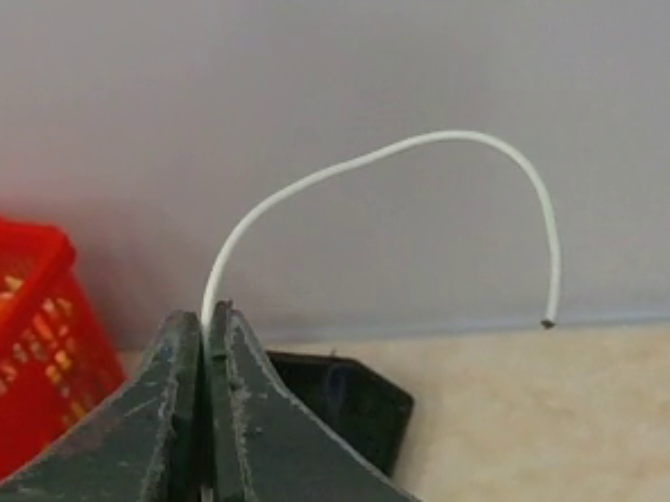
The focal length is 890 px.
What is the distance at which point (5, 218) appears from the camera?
845 millimetres

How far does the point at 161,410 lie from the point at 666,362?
0.727 meters

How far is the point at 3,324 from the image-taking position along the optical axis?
2.180 feet

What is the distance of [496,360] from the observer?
0.810m

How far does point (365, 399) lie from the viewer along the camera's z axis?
2.480 ft

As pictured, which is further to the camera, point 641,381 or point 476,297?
point 476,297

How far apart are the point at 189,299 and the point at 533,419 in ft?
1.147

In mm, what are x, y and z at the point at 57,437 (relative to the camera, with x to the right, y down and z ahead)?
(-243, 163, 760)

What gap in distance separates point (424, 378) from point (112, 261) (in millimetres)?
322

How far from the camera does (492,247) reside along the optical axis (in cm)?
77.2

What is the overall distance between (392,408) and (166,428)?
67.7cm

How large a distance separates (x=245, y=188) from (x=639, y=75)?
0.324 metres

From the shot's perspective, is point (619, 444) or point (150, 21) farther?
point (619, 444)

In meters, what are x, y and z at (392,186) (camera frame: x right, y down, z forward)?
(0.046, -0.053, 0.737)

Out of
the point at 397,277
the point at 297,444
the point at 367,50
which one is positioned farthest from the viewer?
the point at 397,277

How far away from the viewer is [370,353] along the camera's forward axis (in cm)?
85.8

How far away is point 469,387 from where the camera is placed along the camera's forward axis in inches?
31.49

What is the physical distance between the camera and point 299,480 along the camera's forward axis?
8.1 cm

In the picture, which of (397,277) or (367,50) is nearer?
(367,50)

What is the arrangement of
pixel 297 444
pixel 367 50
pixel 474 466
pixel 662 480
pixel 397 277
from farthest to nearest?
pixel 397 277, pixel 474 466, pixel 662 480, pixel 367 50, pixel 297 444

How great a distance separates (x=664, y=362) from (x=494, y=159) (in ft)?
0.741

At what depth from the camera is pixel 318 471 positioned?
84mm

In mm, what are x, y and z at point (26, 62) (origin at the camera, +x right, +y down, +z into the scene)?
(-251, -154, 691)
